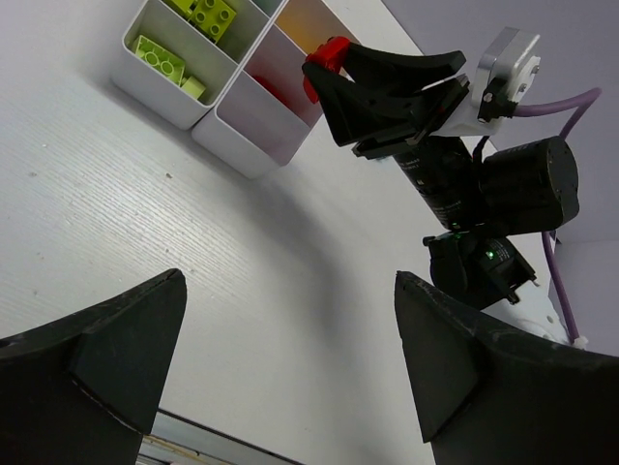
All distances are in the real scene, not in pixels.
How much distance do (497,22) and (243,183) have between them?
0.503 m

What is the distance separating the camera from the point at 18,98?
1.105ft

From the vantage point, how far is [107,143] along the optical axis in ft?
1.230

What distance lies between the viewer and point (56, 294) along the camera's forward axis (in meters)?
0.337

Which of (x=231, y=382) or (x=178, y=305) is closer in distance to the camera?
(x=178, y=305)

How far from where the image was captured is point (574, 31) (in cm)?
57.4

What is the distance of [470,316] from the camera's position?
9.7 centimetres

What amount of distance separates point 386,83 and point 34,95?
1.048 ft

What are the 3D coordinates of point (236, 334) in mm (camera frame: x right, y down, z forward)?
(-75, 112, 430)

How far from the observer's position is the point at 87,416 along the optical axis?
83mm

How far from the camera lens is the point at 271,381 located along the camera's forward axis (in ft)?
1.469

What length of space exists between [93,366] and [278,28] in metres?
0.366

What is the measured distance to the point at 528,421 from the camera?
0.202 feet

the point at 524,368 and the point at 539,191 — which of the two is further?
the point at 539,191

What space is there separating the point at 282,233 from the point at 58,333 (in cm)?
40.0

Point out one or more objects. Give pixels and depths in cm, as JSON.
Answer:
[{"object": "held red brick", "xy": [324, 60], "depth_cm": 32.1}]

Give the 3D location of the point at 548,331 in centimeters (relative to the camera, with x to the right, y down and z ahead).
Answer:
(21.0, 8.2, 32.1)

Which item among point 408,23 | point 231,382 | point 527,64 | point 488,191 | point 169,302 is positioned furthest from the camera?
point 408,23
